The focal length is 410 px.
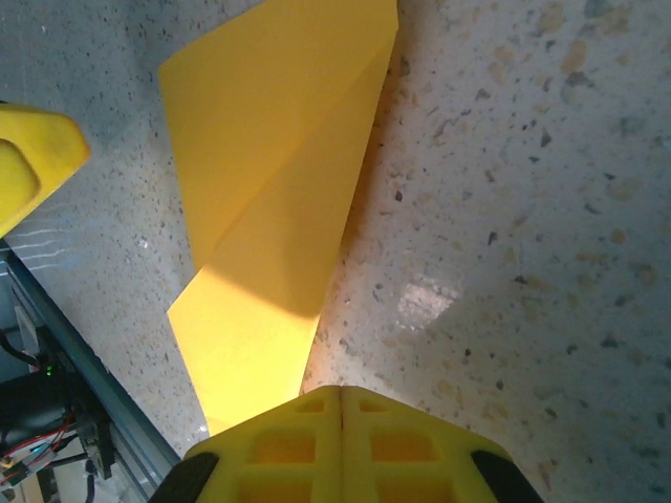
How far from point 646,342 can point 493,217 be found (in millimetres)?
30

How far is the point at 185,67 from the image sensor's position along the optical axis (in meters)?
0.125

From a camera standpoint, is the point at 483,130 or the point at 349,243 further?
the point at 349,243

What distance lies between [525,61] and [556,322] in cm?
4.4

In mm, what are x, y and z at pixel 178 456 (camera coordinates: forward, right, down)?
(231, -90, 114)

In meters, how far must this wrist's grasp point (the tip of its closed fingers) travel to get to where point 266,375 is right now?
0.040

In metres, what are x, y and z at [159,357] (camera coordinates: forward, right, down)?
(0.215, -0.093, 0.054)

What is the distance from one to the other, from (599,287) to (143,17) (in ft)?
0.564

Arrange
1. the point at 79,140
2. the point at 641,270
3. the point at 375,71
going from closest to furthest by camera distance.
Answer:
1. the point at 641,270
2. the point at 375,71
3. the point at 79,140

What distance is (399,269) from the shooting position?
9.3 centimetres

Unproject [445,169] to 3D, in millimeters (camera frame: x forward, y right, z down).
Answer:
(80, 21, -17)

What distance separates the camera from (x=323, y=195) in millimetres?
98

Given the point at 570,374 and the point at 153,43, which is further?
the point at 153,43

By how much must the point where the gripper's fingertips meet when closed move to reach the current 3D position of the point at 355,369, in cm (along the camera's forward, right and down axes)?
(1.7, 0.4, -0.4)

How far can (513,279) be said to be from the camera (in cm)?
7.5

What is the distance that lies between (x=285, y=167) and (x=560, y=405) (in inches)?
3.10

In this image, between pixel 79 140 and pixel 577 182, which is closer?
pixel 577 182

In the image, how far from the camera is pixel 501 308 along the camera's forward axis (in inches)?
3.05

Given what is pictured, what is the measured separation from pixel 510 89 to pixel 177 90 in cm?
10.3

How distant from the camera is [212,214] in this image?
0.433 ft

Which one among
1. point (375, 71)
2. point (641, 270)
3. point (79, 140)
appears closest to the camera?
point (641, 270)

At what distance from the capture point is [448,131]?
78 millimetres

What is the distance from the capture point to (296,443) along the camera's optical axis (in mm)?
72

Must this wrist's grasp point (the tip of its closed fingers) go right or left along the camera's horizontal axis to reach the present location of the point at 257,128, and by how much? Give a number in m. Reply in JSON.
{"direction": "left", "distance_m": 0.022}

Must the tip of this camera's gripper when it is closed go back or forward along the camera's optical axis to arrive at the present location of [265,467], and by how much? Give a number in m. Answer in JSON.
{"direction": "back", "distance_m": 0.033}

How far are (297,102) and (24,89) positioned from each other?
0.314 meters

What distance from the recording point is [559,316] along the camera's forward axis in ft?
0.231
